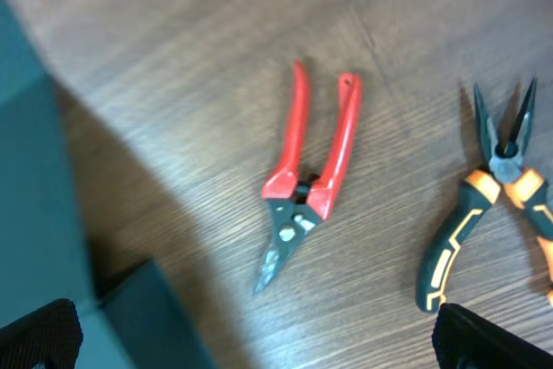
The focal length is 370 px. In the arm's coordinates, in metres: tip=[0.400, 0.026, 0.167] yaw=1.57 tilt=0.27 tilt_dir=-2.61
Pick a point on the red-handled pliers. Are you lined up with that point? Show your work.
Red-handled pliers: at (300, 200)
Going straight down, the gripper lands at: (292, 189)
Offset right in the image ≈ 0.006 m
Offset up in the image ≈ -0.009 m
Image right, in the arm's axes = (cos(yaw), sin(yaw)) = (cos(1.57), sin(1.57)) = (0.001, 1.000)
Image up, in the arm's axes = (-sin(yaw), cos(yaw)) = (-1.000, 0.001)
Move = offset right × image right + offset up × image up = 0.006 × (0.001, 1.000) + (-0.009) × (-1.000, 0.001) = (0.009, 0.006) m
Goal = tip + move = (0.400, 0.026) + (0.009, 0.006) = (0.409, 0.032) m
Distance to move = √(0.009² + 0.006²) = 0.011 m
Lined up (within 0.02 m)? 0.011 < 0.02, so yes
